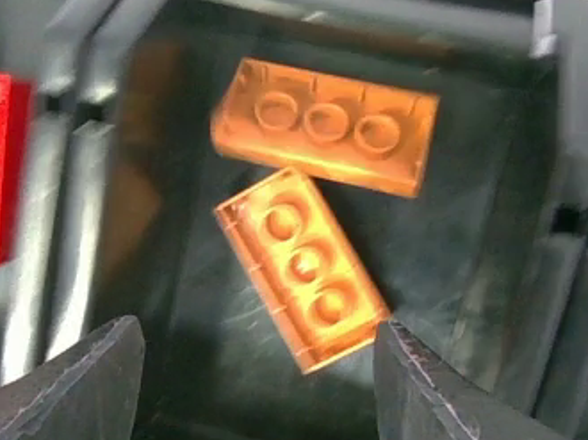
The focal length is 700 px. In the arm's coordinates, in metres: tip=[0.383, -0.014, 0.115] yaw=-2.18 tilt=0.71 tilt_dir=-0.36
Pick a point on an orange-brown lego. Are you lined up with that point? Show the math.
Orange-brown lego: at (303, 266)
Spot straight below the gripper: (317, 260)
Error right in the picture ≈ -0.005 m
Error up in the picture ≈ -0.003 m
Picture right, in the arm's axes = (cos(yaw), sin(yaw)) = (cos(-2.18), sin(-2.18)) = (-0.572, -0.820)
Picture up, in the arm's axes = (-sin(yaw), cos(yaw)) = (0.820, -0.572)
Move = error right × picture right + error up × picture up = -0.005 × (-0.572, -0.820) + (-0.003) × (0.820, -0.572) = (0.000, 0.006) m
New position = tip + move = (0.383, -0.014) + (0.000, 0.006) = (0.383, -0.008) m
Distance to move = √(0.000² + 0.006²) = 0.006 m
Lined up (within 0.02 m)? 0.006 < 0.02, so yes
